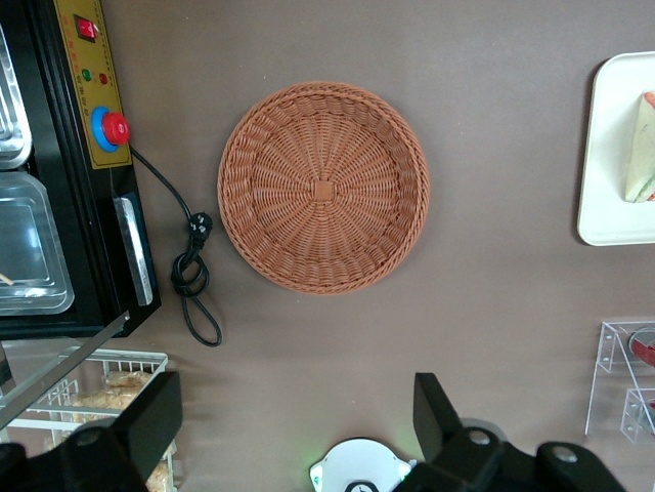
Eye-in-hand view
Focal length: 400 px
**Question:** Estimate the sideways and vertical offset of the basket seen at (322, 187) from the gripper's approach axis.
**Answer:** right by 0.4 centimeters / up by 7.5 centimeters

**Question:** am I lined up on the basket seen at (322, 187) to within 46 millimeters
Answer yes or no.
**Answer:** no

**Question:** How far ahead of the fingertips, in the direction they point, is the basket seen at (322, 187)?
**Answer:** 43.5 centimeters

